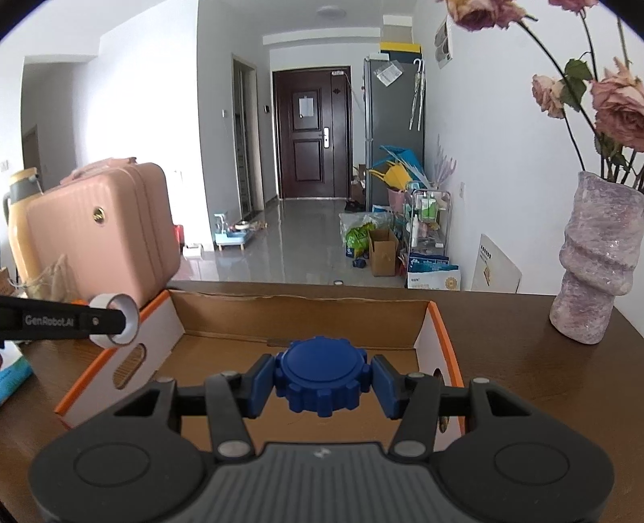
How far off is the point at (213, 297) from whoever took this picture?
Options: 1.085 m | 0.350 m | 0.616 m | 0.199 m
0.350 m
How much deeper does the point at (436, 230) sit in the image than the point at (116, 221)?
Options: 1.444 m | 0.842 m | 2.476 m
1.444 m
I'm trying to tell which is farther from the camera, the point at (409, 321) or the point at (397, 251).
Options: the point at (409, 321) | the point at (397, 251)
the point at (397, 251)
Is the gap between the camera and the point at (100, 324) smaller than 0.24 m?
Options: No | Yes
Yes
depth of the point at (291, 234)
Options: 3.157 m | 1.635 m | 6.095 m
3.157 m
Kindly provide the distance between the point at (100, 324) and the point at (436, 230).
Options: 0.487 m | 1.894 m | 0.247 m | 0.961 m
1.894 m
